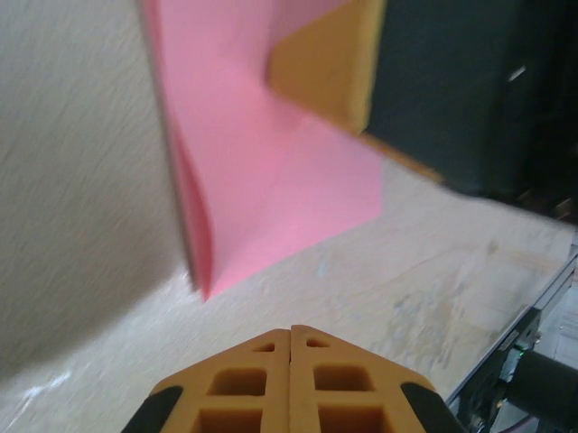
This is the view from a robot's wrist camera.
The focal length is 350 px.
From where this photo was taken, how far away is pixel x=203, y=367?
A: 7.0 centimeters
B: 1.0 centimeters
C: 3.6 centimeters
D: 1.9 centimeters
A

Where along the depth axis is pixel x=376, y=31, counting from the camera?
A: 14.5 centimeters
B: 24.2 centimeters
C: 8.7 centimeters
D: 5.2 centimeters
C

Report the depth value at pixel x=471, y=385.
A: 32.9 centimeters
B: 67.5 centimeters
A

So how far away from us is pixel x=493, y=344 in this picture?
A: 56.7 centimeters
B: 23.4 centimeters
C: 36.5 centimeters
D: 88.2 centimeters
C

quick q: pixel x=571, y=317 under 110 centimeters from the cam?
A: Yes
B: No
A

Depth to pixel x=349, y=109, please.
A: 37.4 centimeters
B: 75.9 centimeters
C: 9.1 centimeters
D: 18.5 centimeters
C

